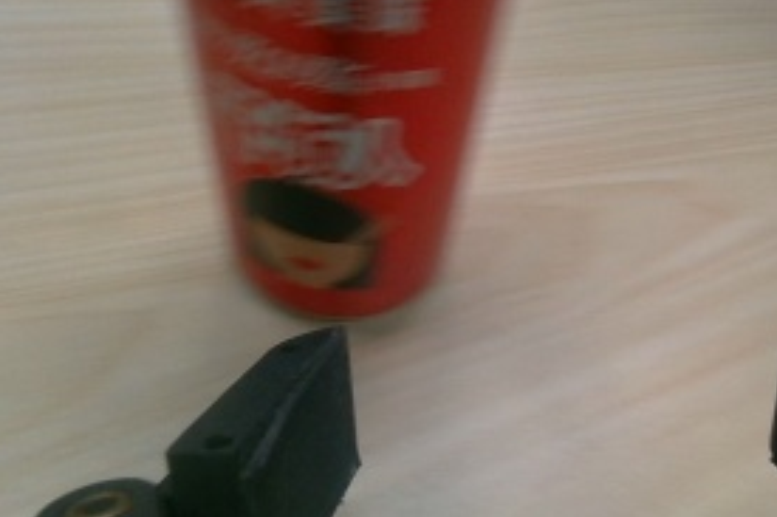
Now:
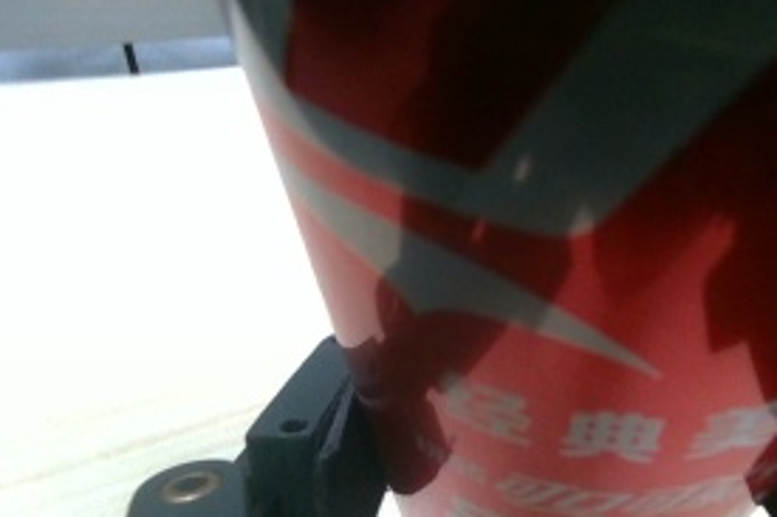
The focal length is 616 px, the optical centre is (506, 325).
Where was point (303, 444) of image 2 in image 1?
moved
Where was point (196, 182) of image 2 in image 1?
out of view
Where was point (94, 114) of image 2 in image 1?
out of view
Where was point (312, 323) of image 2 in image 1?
hidden
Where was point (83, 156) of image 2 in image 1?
out of view
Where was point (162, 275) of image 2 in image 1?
out of view
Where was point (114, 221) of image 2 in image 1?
out of view
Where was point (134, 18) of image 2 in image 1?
out of view
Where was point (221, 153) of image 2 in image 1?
out of view
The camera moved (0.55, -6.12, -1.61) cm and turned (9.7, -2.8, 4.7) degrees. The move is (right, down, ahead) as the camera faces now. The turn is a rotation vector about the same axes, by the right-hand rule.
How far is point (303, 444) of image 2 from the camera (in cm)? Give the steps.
Match in image 1: it moved, so can't triangulate
Estimated depth ≈ 6.9 cm
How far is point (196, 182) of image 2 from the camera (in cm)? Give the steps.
Match in image 1: out of view, so can't triangulate
Estimated depth ≈ 30.5 cm
